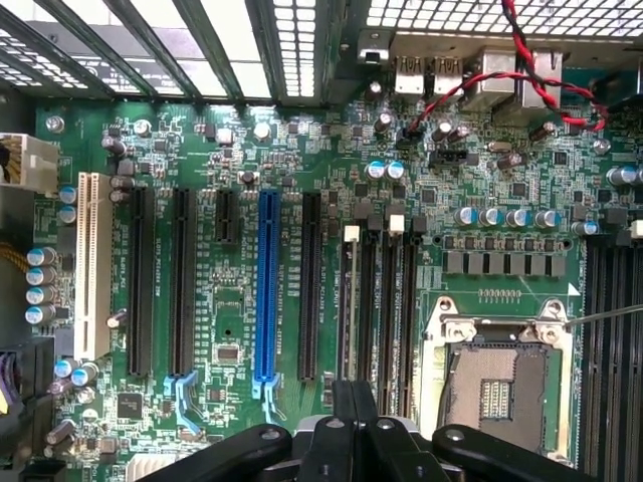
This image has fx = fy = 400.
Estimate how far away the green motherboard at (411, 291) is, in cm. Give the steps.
True span ≈ 23.8 cm
Endpoints: (101, 291), (583, 291)
Span in pixels = 583 − 101 = 482 px
Distance from the camera = focal length × true span ÷ span in pixels = 400 × 23.8 ÷ 482 = 19.8 cm
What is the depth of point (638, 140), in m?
0.199
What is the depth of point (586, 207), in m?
0.197
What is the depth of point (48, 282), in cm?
19.0
